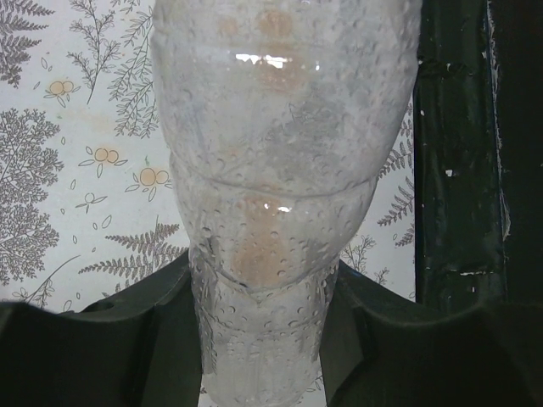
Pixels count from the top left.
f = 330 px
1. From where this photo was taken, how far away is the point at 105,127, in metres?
0.237m
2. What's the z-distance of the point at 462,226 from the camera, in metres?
0.252m
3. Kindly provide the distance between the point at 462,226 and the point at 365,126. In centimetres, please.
22.8cm
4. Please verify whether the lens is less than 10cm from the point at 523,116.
nope
